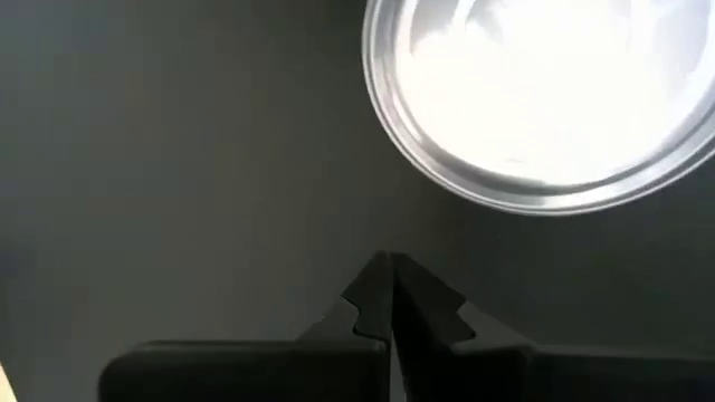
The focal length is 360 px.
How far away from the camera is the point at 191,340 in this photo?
151 millimetres

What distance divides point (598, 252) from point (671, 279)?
20 millimetres

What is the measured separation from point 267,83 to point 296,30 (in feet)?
0.074

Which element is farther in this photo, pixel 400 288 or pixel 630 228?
pixel 630 228

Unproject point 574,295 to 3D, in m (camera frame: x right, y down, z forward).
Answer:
(0.067, 0.028, 0.111)

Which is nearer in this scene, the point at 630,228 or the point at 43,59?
the point at 630,228

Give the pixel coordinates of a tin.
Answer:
(547, 101)

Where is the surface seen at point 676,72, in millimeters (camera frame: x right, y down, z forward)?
(84, -35, 95)

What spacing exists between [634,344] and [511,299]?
0.118ft

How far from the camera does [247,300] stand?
143 mm

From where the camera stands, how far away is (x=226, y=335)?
146 mm

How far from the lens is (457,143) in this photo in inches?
4.23

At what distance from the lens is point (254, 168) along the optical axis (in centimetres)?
14.2

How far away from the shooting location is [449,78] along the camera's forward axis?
106 millimetres

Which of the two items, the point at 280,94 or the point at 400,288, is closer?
the point at 400,288

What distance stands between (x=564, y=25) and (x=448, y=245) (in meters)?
0.072

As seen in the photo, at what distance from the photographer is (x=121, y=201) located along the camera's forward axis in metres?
0.161

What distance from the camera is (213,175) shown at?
0.482ft
